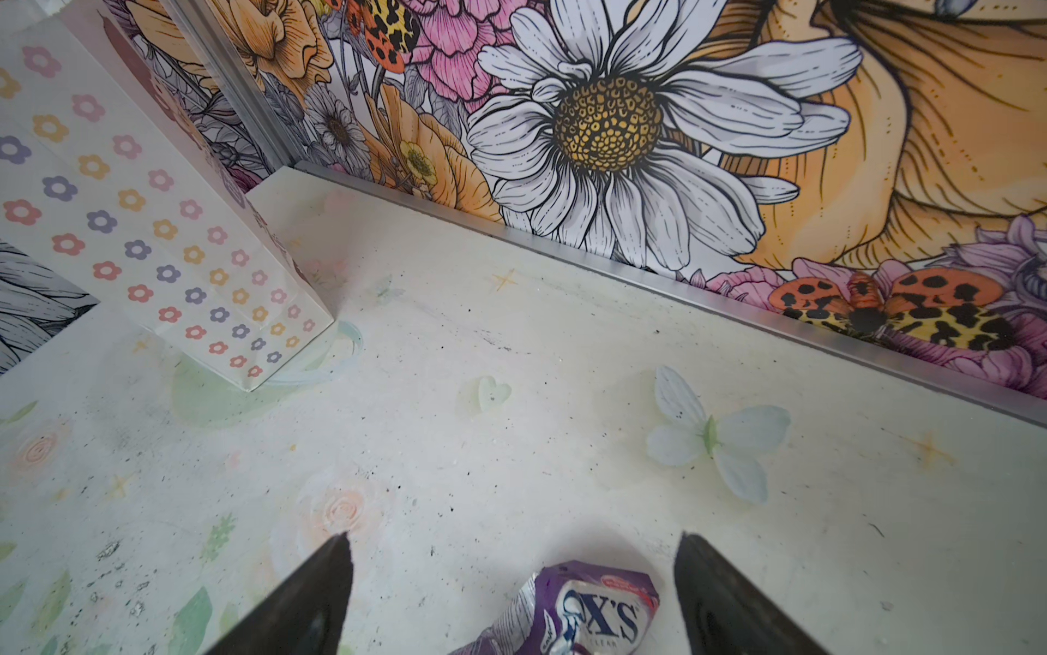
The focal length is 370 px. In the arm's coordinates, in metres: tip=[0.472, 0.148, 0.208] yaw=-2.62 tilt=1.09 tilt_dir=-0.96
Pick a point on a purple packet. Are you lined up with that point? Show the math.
Purple packet: at (595, 615)
Where the gripper would land if lowered straight down: (550, 595)
Error right in the image ≈ 0.025 m
Error up in the image ≈ -0.009 m
Image right, in the arm's axes = (cos(yaw), sin(yaw)) = (cos(-2.62), sin(-2.62)) = (-0.867, -0.498)
Image up, in the arm's axes = (-sin(yaw), cos(yaw)) = (0.498, -0.867)
Move = error right · image right + error up · image up = 0.025 · (-0.867, -0.498) + (-0.009) · (0.498, -0.867) = (-0.026, -0.005) m
Target = tip + move = (0.472, 0.148) + (-0.026, -0.005) = (0.446, 0.143) m
Length of the move = √((-0.026)² + (-0.005)²) = 0.026 m
Lined up (within 0.02 m)? 0.026 ≥ 0.02, so no
